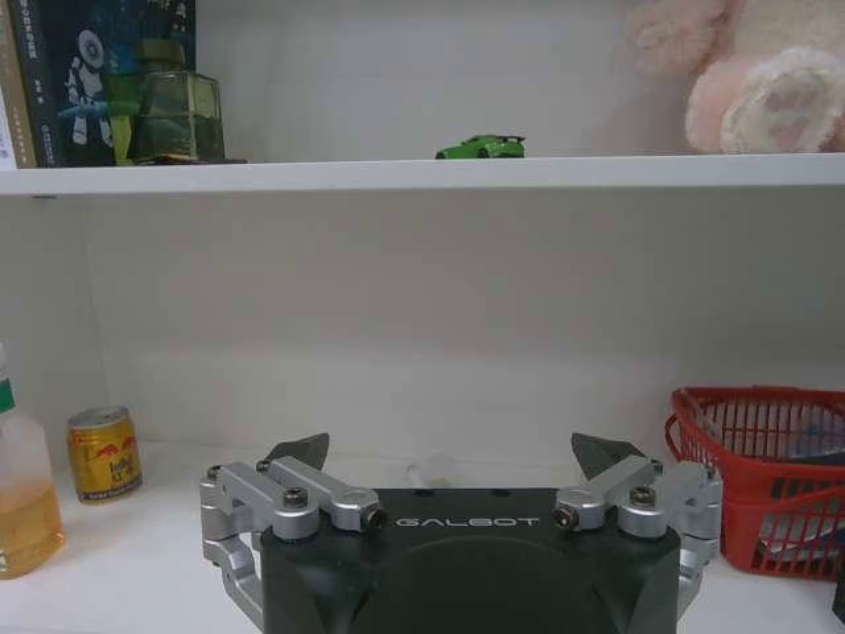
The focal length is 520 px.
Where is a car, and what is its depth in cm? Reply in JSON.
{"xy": [479, 147], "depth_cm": 41.2}
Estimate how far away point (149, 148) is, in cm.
48.6
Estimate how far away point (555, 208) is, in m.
0.564
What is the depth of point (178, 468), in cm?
63.9
